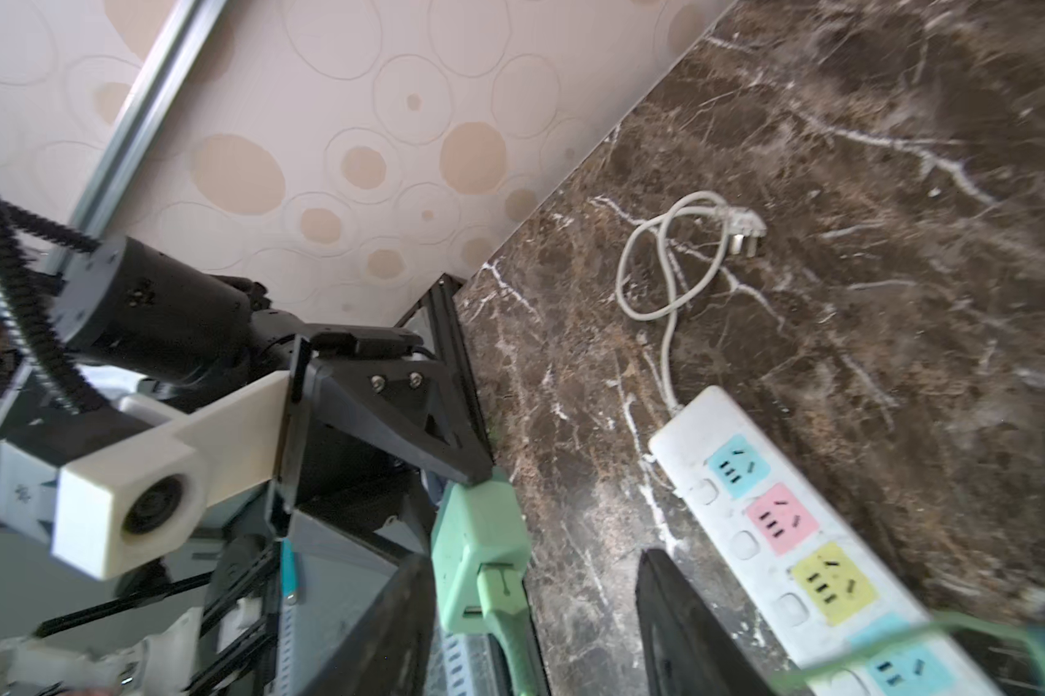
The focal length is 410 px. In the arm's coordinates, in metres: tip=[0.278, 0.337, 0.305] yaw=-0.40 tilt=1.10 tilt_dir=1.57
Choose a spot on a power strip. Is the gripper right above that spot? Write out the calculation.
Power strip: at (828, 595)
Where the gripper would land: (772, 583)
Error right in the image ≈ 0.031 m
Error up in the image ≈ -0.006 m
Image right, in the arm's axes = (cos(yaw), sin(yaw)) = (cos(-0.40), sin(-0.40)) = (0.921, -0.389)
Image up, in the arm's axes = (-sin(yaw), cos(yaw)) = (0.389, 0.921)
Move = error right · image right + error up · image up = 0.031 · (0.921, -0.389) + (-0.006) · (0.389, 0.921) = (0.026, -0.018) m
Goal = tip + move = (0.278, 0.337) + (0.026, -0.018) = (0.304, 0.319) m
Distance to move = √(0.026² + (-0.018)²) = 0.032 m
Lined up (within 0.02 m)? 0.032 ≥ 0.02, so no
